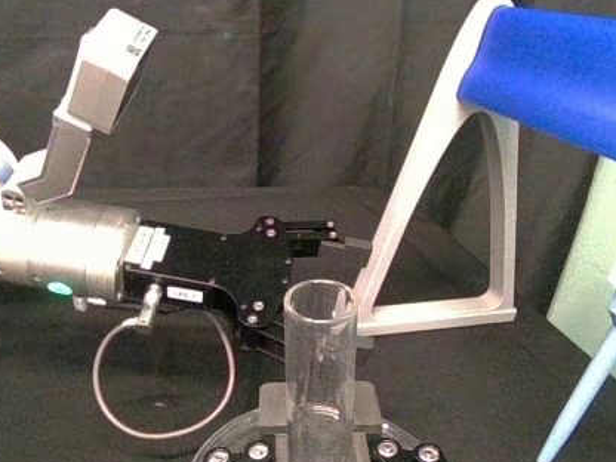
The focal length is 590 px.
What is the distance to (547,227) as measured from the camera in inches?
35.94

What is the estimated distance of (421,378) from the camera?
47.1 centimetres

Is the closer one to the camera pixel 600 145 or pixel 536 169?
pixel 600 145

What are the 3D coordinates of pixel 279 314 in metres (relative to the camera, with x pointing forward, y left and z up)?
(0.329, 0.017, -0.047)

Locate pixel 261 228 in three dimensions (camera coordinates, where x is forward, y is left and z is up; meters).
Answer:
(0.377, 0.030, 0.002)

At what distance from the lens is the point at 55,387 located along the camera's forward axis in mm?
407

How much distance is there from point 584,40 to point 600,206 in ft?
1.96

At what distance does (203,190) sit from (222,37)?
200 millimetres

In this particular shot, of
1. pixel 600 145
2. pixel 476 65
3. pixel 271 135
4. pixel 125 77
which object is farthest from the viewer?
pixel 271 135

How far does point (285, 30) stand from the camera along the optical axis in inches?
28.83

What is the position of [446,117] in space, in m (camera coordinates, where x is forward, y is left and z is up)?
(0.442, -0.103, 0.085)

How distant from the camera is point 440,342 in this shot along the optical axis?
518 mm

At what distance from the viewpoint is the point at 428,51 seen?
30.51 inches

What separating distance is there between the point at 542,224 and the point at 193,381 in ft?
2.18

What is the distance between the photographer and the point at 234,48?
717 mm

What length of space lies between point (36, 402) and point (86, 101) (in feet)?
0.79

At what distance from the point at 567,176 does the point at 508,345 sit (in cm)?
44.2

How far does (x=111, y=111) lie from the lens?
25.4 cm

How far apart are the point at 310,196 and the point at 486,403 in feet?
1.33

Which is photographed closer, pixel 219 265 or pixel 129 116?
pixel 219 265

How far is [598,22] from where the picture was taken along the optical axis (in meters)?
0.34

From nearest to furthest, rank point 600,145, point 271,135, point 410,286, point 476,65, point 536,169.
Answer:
point 600,145
point 476,65
point 410,286
point 271,135
point 536,169
